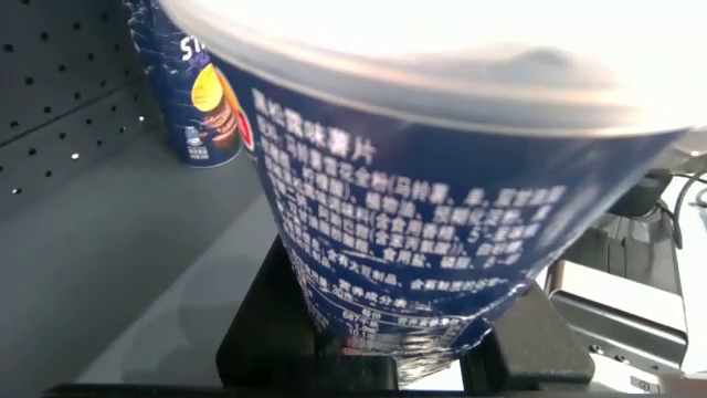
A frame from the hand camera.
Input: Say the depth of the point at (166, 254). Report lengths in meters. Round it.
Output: Approx. 0.27 m
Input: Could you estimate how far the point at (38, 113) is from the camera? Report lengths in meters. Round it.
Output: Approx. 0.28 m
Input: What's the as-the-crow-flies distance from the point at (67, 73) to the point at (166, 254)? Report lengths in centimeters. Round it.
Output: Approx. 17 cm
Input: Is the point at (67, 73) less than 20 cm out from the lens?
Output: No
